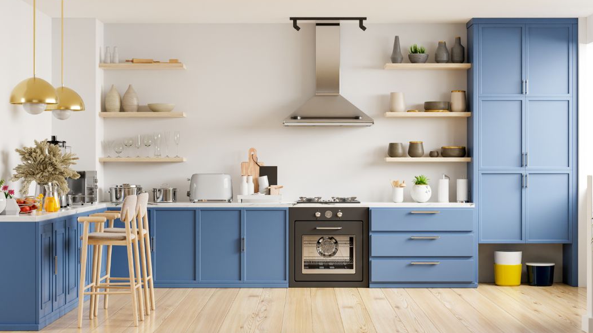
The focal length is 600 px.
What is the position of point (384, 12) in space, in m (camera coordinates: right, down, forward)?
(0.83, -1.45, 5.59)

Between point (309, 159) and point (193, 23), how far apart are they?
5.95ft

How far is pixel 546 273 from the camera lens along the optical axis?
5.75 meters

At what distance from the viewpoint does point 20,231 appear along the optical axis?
4.14 m

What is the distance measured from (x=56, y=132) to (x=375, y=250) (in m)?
3.26

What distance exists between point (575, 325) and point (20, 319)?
12.8ft

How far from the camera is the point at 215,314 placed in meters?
4.59

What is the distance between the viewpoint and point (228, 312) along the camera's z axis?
4666mm

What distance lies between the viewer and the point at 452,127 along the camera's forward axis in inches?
240

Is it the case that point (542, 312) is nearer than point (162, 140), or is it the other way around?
point (542, 312)

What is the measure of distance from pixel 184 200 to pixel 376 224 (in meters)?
1.97

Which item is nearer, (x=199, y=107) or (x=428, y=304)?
(x=428, y=304)

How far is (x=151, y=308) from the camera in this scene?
4.74 meters

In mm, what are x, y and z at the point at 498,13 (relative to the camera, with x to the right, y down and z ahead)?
(1895, -1442, 5603)

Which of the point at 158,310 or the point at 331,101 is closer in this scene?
the point at 158,310

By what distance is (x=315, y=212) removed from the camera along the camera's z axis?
562 cm

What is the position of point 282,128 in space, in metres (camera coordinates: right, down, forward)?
(-0.14, -0.39, 6.11)

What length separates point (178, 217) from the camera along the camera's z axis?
5609mm

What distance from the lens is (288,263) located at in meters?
5.61

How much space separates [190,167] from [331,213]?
5.10 ft

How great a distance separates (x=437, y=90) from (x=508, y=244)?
174 centimetres
